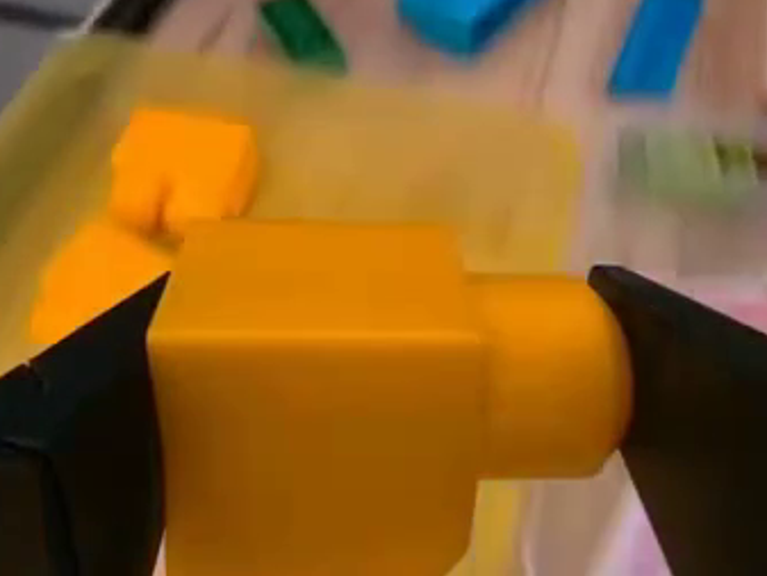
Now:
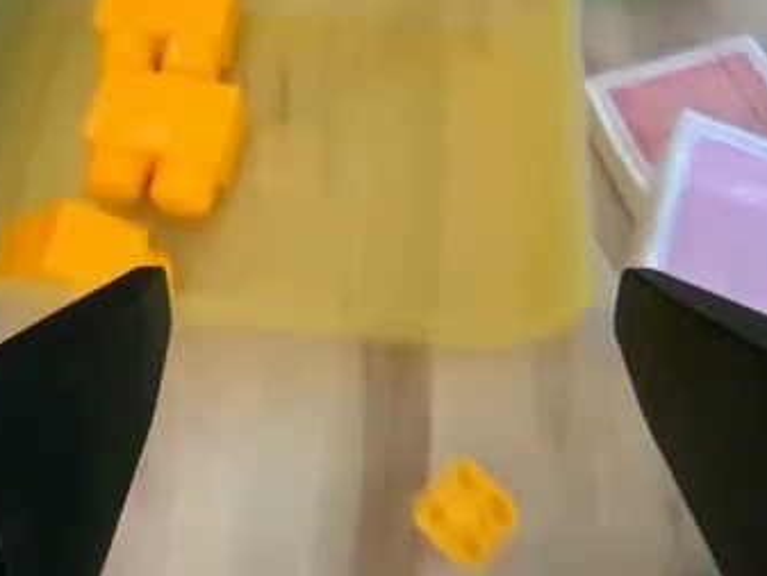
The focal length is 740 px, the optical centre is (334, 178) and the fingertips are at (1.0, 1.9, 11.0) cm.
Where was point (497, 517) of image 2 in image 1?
out of view
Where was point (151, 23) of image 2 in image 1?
[162, 168]
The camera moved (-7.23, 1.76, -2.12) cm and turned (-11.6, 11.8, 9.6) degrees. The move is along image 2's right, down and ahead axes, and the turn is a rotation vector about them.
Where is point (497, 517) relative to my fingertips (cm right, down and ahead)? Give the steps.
In image 1: out of view, so can't triangulate
Depth by eye ~ 26.7 cm
Right of the camera ~ 5.9 cm
Down from the camera ~ 12.4 cm
From the fingertips = (right, down, depth) - fingertips = (5.9, 12.4, 26.7) - (1.0, 1.9, 11.0) = (4.9, 10.5, 15.7) cm
Between the fingers? no
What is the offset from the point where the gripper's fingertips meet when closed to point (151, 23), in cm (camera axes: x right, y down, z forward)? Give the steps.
In image 1: (162, 168)
Lens distortion: small
With the camera's turn undone = (162, 168) rotated by (11.6, -11.8, -9.6) degrees = (-27, 55)
Parallax in x = -27 - 151 = -178 px
Pixels from centre = -27 - 334 = -361 px
Depth = (focal length * move right - pixels from centre * move ahead) / parallax = (740 * (-7.23) - (-361) * (-2.12)) / (-178) = (-5350.2 - 765.32) / (-178) = -6115.52 / (-178) = 34.4 cm
Right of the camera = (x - centre x) * depth / focal length = (151 - 334) * 34.4 / 740 = -8.5 cm
Down from the camera = (y - centre y) * depth / focal length = (23 - 178) * 34.4 / 740 = -7.2 cm
From the fingertips = (right, down, depth) - fingertips = (-8.5, -7.2, 34.4) - (1.0, 1.9, 11.0) = (-9.5, -9.1, 23.4) cm
Between the fingers? no
